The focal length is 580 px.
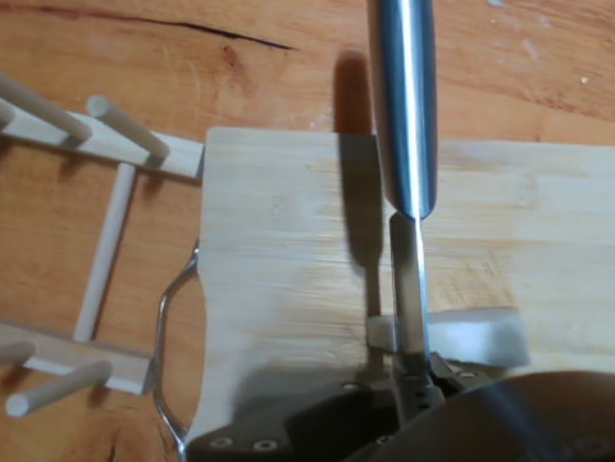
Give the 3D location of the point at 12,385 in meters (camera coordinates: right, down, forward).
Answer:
(-0.162, 0.085, 0.322)

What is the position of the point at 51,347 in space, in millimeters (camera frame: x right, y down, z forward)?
(-135, 61, 310)

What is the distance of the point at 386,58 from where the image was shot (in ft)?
0.604

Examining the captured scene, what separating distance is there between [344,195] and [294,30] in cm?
10.4

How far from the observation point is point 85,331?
317 mm

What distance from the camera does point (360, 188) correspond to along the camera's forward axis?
31.2 cm

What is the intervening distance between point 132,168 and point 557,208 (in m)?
0.231

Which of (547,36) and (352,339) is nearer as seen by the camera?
(352,339)

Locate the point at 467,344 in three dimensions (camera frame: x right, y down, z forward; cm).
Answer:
(7.3, 5.2, 26.4)

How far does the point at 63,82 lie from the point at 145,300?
13.3 cm

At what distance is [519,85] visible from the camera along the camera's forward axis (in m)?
0.334

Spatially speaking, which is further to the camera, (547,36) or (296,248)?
(547,36)

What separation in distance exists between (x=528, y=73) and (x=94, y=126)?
0.805 feet

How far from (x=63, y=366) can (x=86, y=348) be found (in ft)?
0.046

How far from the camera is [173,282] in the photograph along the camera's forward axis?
1.059 ft

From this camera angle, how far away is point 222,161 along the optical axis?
0.313m

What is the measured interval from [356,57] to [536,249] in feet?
0.484

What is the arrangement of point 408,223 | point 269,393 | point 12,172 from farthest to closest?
1. point 12,172
2. point 269,393
3. point 408,223

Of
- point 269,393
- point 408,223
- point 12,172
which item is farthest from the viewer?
point 12,172

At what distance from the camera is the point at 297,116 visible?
0.333m

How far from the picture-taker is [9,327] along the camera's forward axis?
0.314 metres

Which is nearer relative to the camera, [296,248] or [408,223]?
[408,223]

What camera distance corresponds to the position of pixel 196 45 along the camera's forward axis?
337mm
